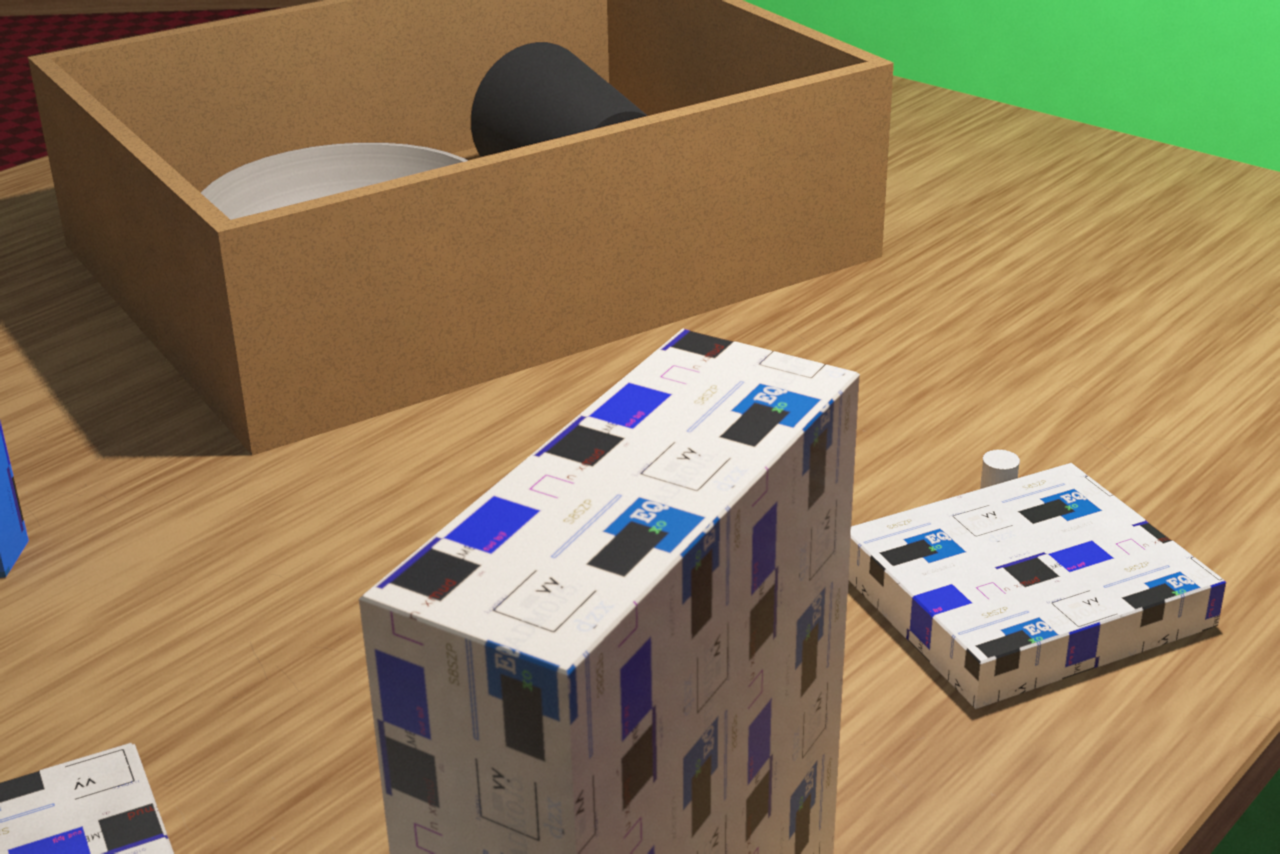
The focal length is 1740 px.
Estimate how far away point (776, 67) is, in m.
1.060
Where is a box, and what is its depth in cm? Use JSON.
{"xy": [1030, 583], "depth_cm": 71.6}
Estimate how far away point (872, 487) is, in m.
0.824
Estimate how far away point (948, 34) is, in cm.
127.0
